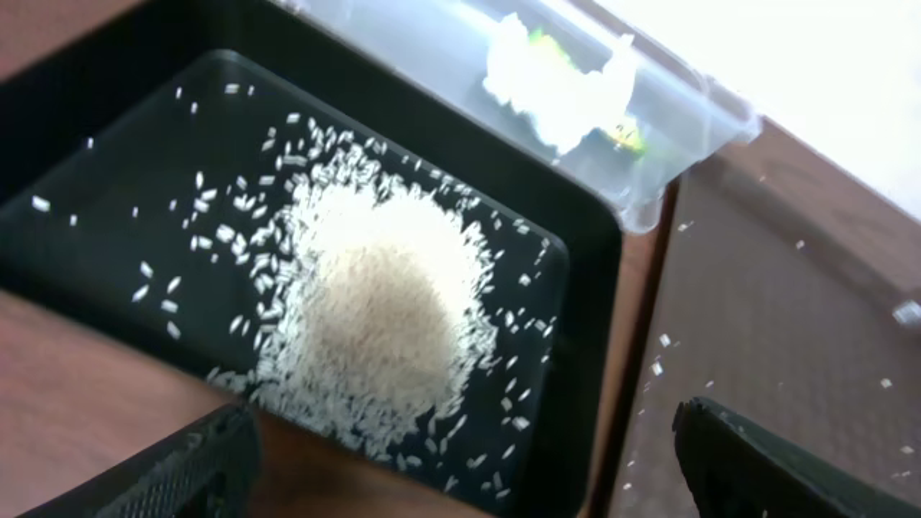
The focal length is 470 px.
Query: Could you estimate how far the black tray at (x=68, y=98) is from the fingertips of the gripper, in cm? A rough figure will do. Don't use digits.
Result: twenty-two centimetres
